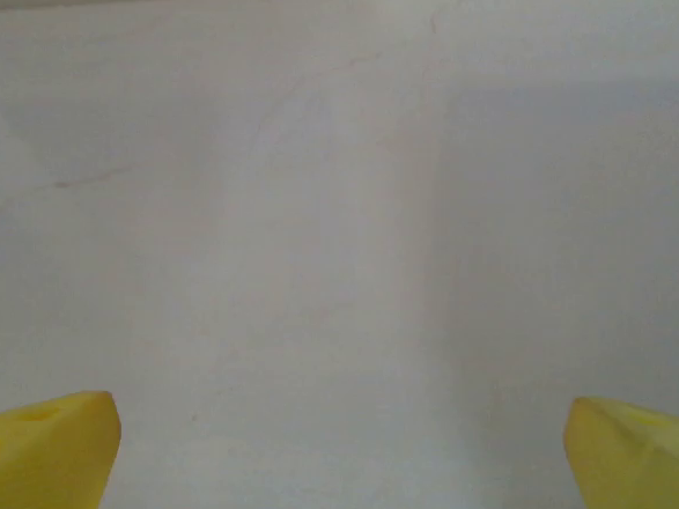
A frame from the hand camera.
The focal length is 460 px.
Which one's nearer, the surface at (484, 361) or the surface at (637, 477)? The surface at (637, 477)
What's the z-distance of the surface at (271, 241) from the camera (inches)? 8 inches
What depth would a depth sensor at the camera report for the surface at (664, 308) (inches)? 7 inches
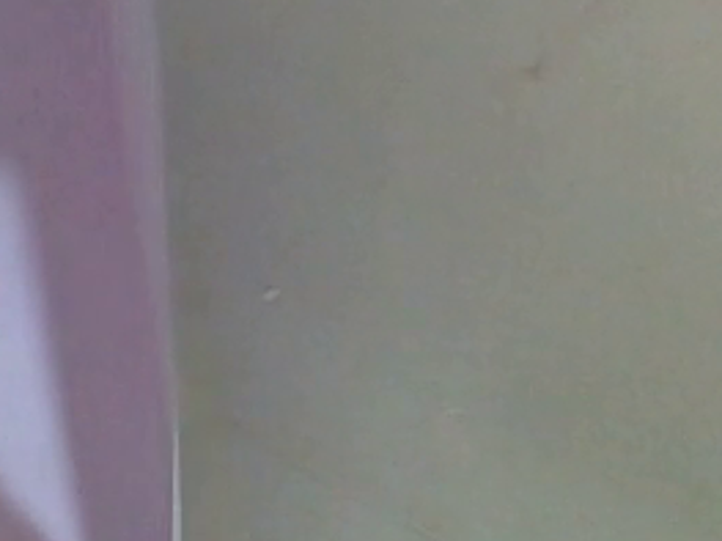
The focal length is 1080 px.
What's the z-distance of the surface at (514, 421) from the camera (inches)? 4 inches
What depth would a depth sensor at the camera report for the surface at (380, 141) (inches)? 5 inches
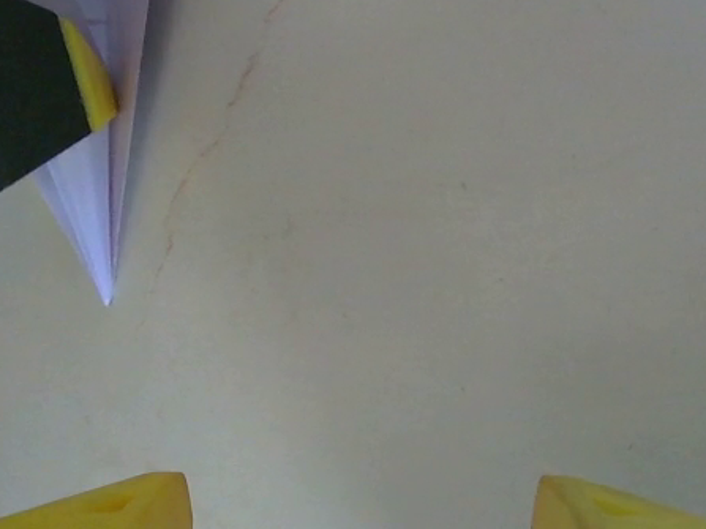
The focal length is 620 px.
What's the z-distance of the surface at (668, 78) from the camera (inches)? 5 inches
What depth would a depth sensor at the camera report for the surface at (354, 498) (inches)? 7 inches
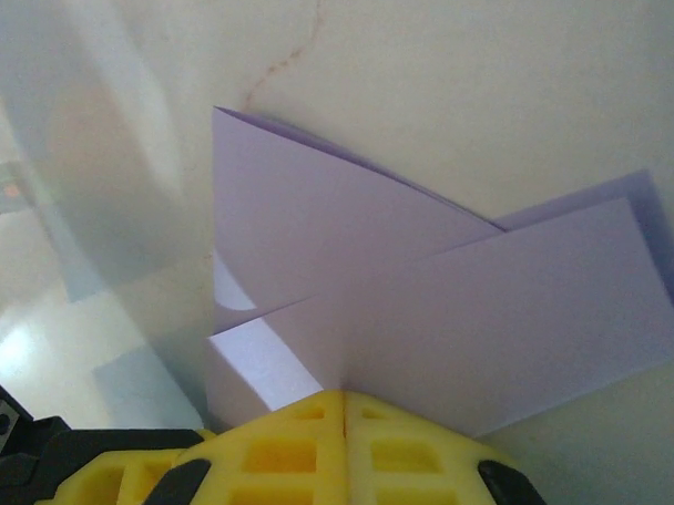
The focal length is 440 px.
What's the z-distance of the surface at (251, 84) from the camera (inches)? 3 inches
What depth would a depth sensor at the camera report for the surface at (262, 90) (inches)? 3 inches
